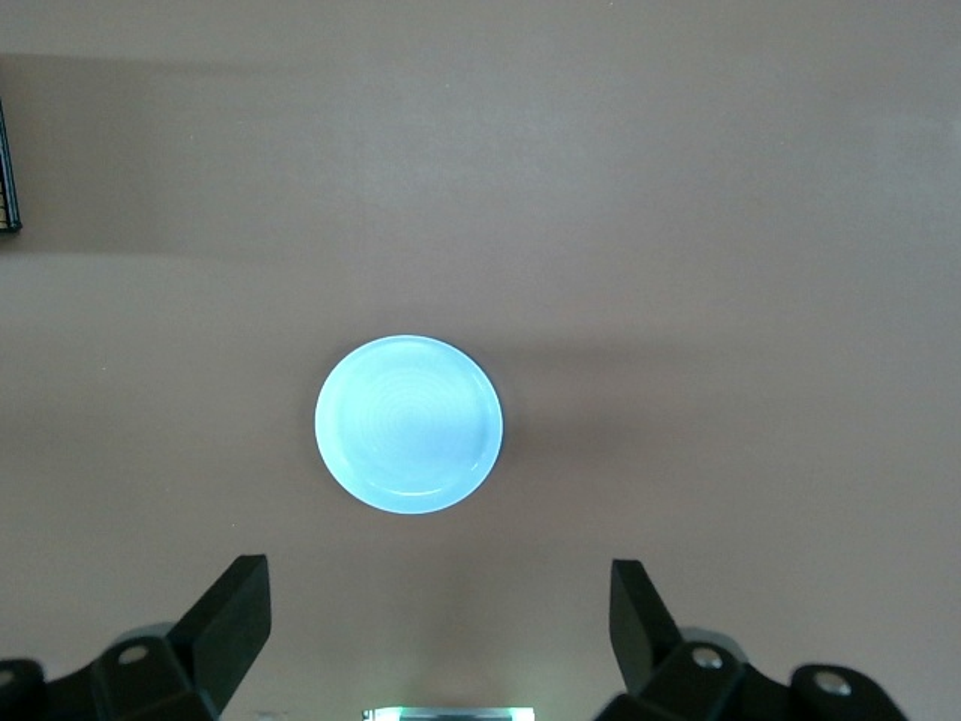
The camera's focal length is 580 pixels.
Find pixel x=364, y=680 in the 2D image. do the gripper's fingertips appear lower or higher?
higher
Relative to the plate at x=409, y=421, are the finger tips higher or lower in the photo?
lower
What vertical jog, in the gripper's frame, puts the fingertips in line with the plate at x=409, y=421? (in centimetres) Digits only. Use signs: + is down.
5.0
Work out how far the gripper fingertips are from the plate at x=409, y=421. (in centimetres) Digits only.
43.5
